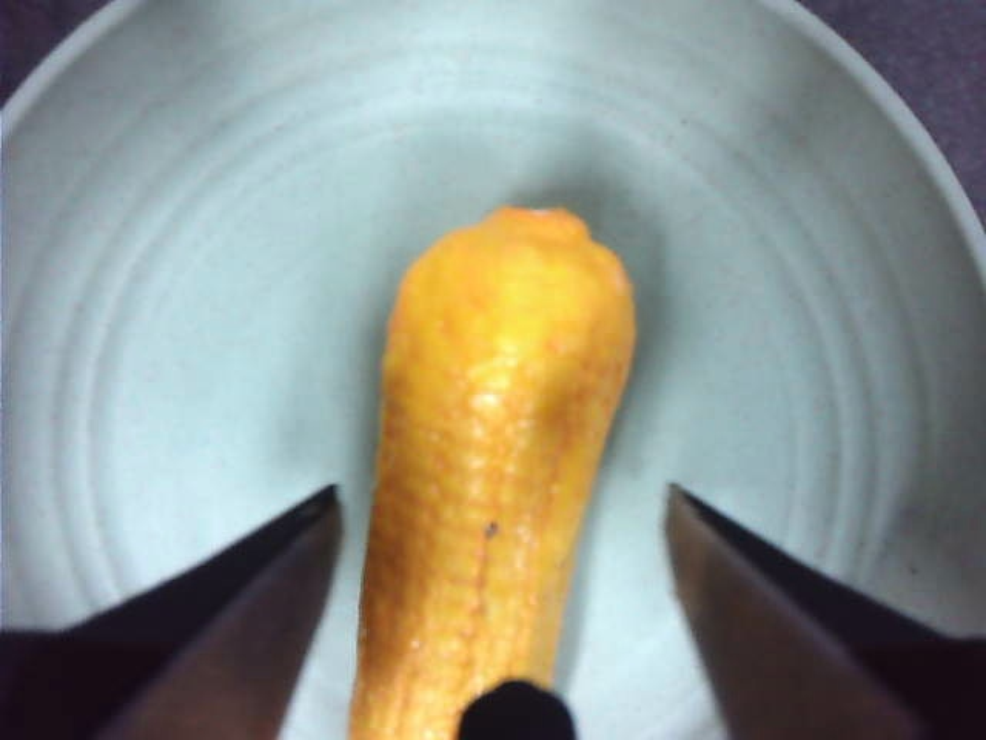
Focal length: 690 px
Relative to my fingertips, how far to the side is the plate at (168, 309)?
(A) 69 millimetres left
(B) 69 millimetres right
(A) 69 millimetres left
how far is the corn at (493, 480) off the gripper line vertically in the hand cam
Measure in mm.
16 millimetres up
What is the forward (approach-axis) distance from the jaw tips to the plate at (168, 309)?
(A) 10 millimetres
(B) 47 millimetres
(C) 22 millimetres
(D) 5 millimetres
(C) 22 millimetres
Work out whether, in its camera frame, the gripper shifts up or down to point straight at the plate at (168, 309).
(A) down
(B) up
(B) up
